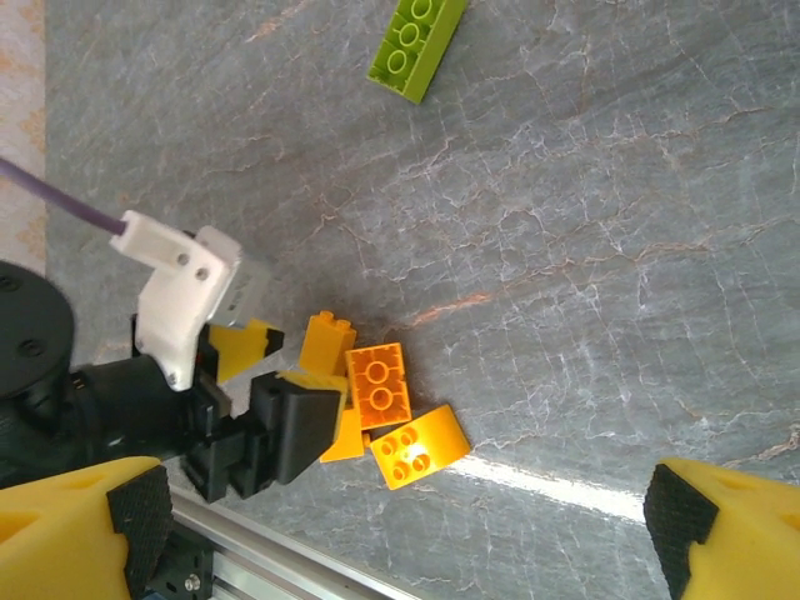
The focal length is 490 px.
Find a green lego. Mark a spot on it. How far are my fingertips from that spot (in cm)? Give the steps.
Where the fingertips would meet: at (407, 479), depth ≈ 9.3 cm
Green lego: at (415, 43), depth ≈ 28.1 cm
Forward = object depth − fingertip depth = 28.1 − 9.3 = 18.8 cm
Right of the fingertips ≈ 0.6 cm
Down from the fingertips ≈ -18.1 cm
Distance = √(forward² + right² + down²) = √(18.8² + 0.6² + (-18.1)²) = 26.1 cm
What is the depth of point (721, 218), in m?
0.222
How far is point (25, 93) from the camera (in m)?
0.628
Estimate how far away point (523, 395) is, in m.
0.274
